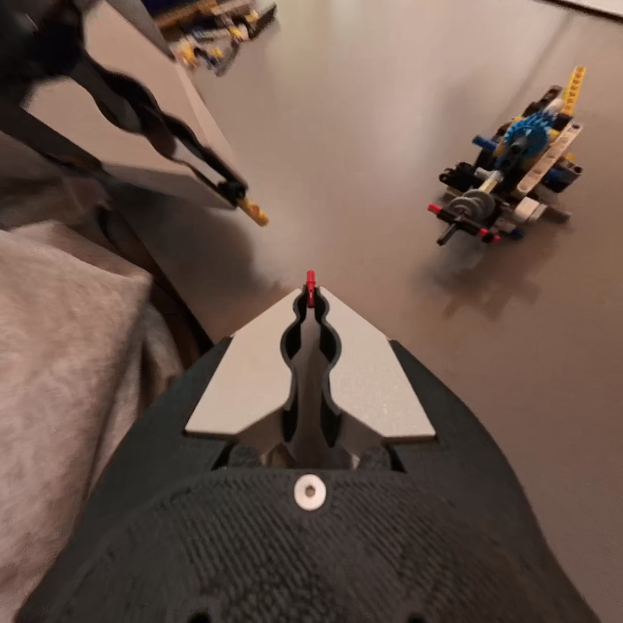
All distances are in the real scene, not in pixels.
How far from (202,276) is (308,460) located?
0.14 m

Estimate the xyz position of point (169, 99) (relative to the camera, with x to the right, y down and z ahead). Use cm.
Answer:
(-6.9, -10.3, 12.7)

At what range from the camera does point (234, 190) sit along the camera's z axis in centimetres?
13.3

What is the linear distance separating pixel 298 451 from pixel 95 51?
0.22m

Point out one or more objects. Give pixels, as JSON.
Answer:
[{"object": "small red pin", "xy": [310, 282]}]

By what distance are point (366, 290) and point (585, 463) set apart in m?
0.14

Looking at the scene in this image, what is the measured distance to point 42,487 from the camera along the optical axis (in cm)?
9.3

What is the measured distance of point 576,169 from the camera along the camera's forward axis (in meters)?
0.17

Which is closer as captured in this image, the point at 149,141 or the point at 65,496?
the point at 65,496

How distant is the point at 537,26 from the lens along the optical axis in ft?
0.93

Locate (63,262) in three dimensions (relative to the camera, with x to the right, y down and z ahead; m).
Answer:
(-0.124, -0.024, 0.130)

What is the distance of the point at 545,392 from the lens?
14.5cm

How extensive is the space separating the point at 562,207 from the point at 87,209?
15.37 inches

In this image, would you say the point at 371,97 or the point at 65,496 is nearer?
the point at 65,496

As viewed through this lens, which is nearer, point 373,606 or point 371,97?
point 373,606

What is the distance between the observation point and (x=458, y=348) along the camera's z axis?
159mm

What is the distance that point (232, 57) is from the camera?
0.31 meters

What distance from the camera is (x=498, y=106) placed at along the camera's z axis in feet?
0.79
